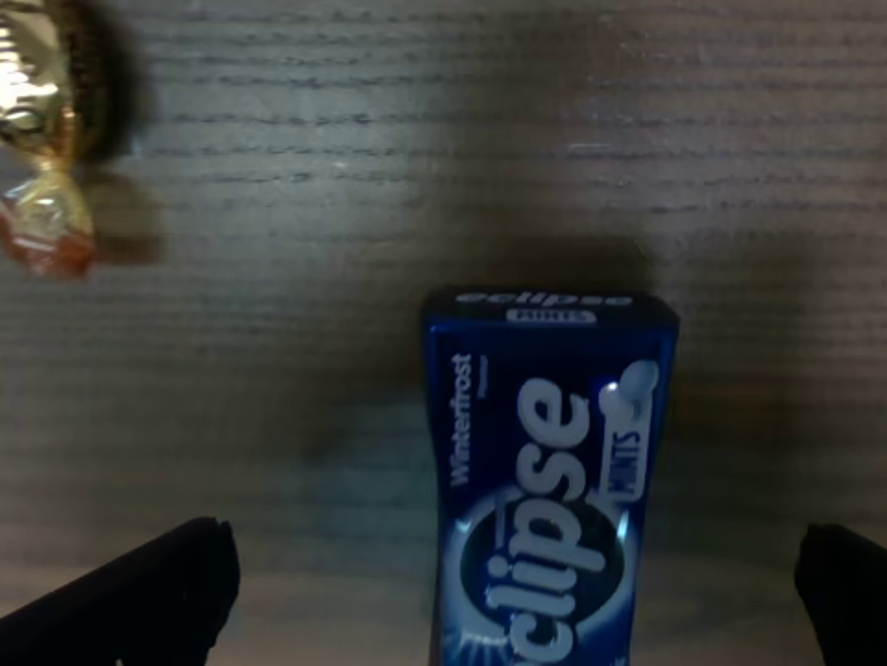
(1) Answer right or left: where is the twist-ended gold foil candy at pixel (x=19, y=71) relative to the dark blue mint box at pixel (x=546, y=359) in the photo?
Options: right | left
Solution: left
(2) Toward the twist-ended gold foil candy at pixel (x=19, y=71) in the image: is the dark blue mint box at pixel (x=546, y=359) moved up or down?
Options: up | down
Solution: up
